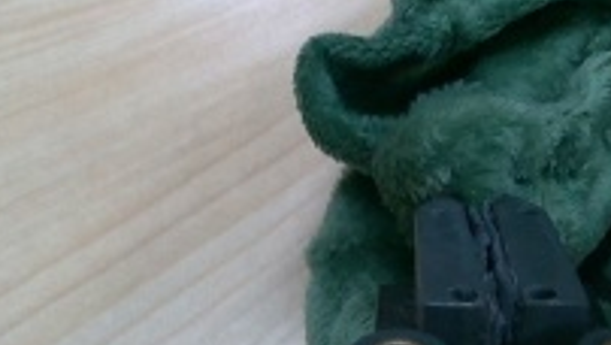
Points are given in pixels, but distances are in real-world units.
straight-line distance the spot at pixel [55, 55] to the spot at pixel [267, 252]: 0.11 meters
shallower of the spot at pixel [55, 55] and the spot at pixel [418, 77]: the spot at pixel [418, 77]
the spot at pixel [394, 74] depth value: 0.15 meters
the spot at pixel [497, 95] distance from lens: 0.13 meters
Distance (the spot at pixel [243, 107], the spot at pixel [394, 74]): 0.09 meters
distance camera to the spot at pixel [267, 252]: 0.20 meters
estimated depth of the spot at pixel [243, 107]: 0.23 meters
the spot at pixel [213, 282] distance from lens: 0.20 meters
